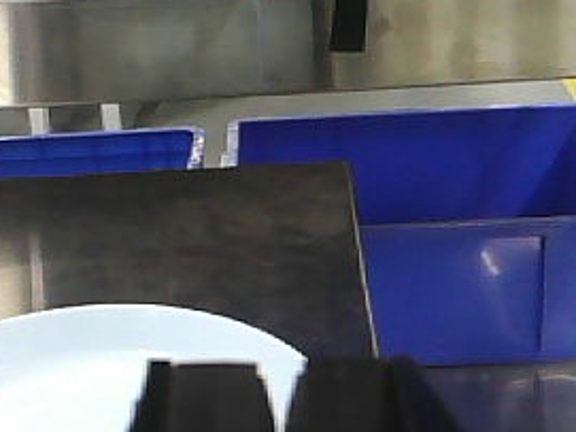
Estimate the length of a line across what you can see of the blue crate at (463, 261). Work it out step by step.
Physical size ≈ 29.9 cm
Edges: (458, 111), (467, 361)
Apparent size = sqrt((467 - 458)^2 + (361 - 111)^2) = 250 px
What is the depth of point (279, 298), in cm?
44.1
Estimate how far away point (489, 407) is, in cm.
109.6
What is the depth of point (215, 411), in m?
0.103
